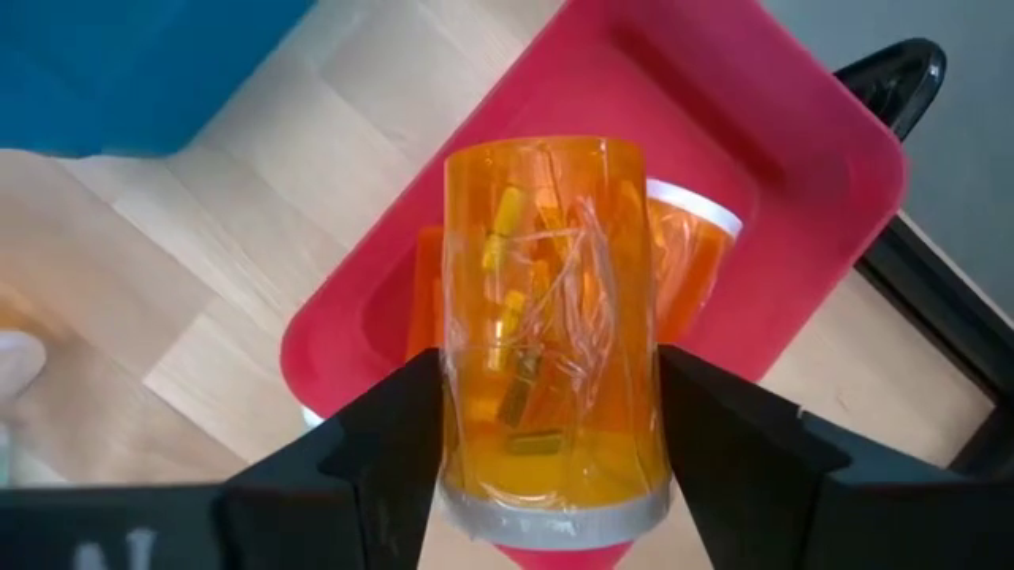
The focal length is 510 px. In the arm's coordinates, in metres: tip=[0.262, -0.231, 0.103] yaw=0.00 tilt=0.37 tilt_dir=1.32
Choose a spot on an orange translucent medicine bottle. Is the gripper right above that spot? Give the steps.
Orange translucent medicine bottle: pixel (555, 477)
Where the gripper would land: (557, 369)
Error right in the image ~ -0.005 m
Error up in the image ~ -0.012 m
Image right, in the arm's axes = (cos(yaw), sin(yaw)) = (cos(0.00), sin(0.00)) = (1.000, 0.000)
Image up, in the arm's axes = (-sin(yaw), cos(yaw)) = (0.000, 1.000)
Move = error right * image right + error up * image up = -0.005 * (1.000, 0.000) + (-0.012) * (0.000, 1.000) = (-0.005, -0.012) m
Target = tip + move = (0.262, -0.231) + (-0.005, -0.012) = (0.257, -0.243) m
Length of the move = sqrt((-0.005)**2 + (-0.012)**2) = 0.013 m
Lined up (within 0.02 m)? 0.013 < 0.02, so yes
